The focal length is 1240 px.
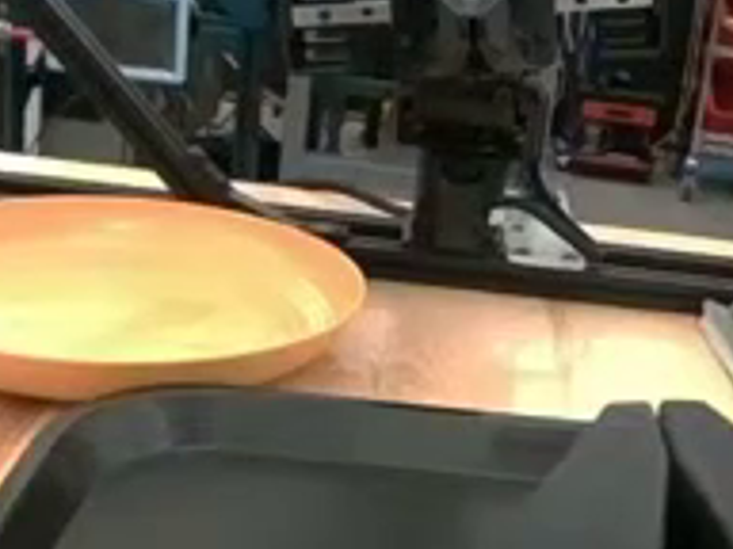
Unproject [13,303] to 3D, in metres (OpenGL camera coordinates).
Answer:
(-0.179, -0.014, -0.668)

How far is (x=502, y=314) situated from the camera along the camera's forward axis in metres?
0.722

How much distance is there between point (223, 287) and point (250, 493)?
225 mm

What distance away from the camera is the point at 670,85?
4.462 m

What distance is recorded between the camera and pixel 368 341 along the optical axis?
66.5cm

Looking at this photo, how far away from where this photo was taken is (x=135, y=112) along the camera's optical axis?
72.9cm

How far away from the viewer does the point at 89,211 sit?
2.341 ft

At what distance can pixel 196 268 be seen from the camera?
708mm

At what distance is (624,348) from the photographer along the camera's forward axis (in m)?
0.693

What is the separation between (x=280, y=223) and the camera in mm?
741

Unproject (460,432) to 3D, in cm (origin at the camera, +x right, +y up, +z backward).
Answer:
(4.2, -6.8, -53.4)

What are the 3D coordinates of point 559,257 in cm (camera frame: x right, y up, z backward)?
(12.6, 1.1, -78.5)

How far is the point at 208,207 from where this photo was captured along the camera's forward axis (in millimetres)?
750
